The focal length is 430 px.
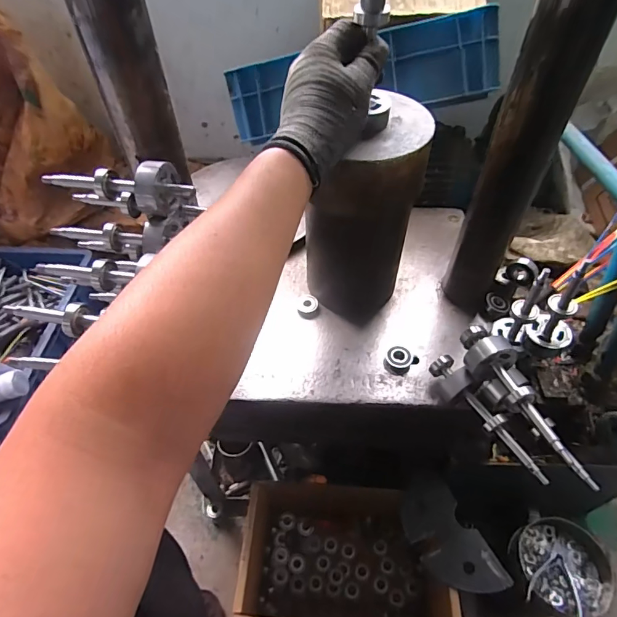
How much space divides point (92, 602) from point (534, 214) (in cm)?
97.7

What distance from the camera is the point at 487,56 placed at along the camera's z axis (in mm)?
665

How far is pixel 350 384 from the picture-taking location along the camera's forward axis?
0.544 metres

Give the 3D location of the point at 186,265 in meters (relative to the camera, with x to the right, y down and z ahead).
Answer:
(-0.073, -0.026, 0.261)

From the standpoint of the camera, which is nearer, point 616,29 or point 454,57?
point 454,57

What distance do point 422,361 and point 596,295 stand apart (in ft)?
0.814

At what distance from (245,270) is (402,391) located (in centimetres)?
33.0

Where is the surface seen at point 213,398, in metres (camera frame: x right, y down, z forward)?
(-0.058, 0.055, 0.265)

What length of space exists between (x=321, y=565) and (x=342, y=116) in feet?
2.485

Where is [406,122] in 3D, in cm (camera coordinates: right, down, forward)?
(10.2, -19.3, 45.0)

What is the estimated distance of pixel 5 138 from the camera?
0.950 metres

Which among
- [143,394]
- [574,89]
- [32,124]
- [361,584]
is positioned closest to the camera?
[143,394]

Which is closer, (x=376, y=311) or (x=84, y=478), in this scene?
(x=84, y=478)

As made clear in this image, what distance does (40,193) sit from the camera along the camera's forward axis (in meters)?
0.983

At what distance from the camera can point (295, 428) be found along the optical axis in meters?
0.882

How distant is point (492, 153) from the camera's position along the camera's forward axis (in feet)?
1.537

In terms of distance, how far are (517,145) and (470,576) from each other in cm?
57.5

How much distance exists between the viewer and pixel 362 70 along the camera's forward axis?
1.217 ft

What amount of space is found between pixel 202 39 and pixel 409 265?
0.712m

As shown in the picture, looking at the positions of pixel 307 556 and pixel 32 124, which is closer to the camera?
pixel 307 556

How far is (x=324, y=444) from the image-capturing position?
866mm

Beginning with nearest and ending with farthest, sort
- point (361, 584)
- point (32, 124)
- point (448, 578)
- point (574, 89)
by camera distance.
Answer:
1. point (574, 89)
2. point (448, 578)
3. point (361, 584)
4. point (32, 124)

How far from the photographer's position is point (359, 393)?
53.6 centimetres
